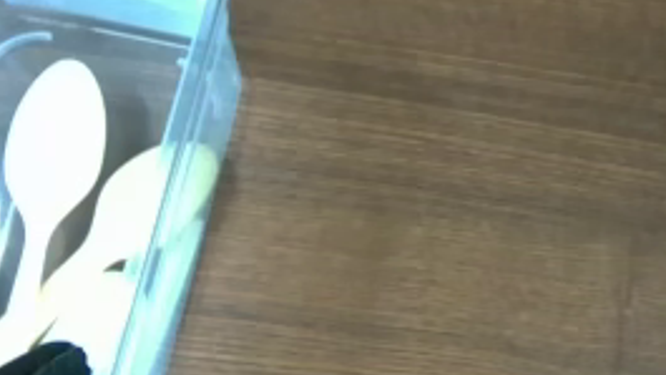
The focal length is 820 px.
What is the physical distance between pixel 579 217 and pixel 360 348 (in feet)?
0.347

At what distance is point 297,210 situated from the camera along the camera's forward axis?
0.350 m

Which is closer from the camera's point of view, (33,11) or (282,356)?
(282,356)

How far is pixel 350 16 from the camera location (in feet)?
1.211

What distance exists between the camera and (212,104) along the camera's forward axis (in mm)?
343

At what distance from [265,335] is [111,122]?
0.356ft

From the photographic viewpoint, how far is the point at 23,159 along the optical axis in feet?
1.120

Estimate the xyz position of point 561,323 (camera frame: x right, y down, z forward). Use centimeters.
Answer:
(9.4, 5.6, 33.3)

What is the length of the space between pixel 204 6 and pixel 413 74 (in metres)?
0.124

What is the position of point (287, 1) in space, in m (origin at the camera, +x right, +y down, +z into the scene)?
(-0.020, -0.084, 0.372)

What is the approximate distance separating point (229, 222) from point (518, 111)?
0.131m

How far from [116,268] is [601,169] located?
0.201m

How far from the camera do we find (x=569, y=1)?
14.40 inches

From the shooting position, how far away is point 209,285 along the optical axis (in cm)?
34.5

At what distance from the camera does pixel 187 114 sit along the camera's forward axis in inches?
10.30

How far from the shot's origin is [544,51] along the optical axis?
0.361 metres

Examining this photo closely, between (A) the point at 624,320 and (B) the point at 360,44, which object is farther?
(B) the point at 360,44

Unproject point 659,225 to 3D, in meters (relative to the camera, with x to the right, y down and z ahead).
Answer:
(0.141, 0.017, 0.340)

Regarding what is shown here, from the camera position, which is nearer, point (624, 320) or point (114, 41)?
point (624, 320)

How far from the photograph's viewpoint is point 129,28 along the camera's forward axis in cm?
35.9

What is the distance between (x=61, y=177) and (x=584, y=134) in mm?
214
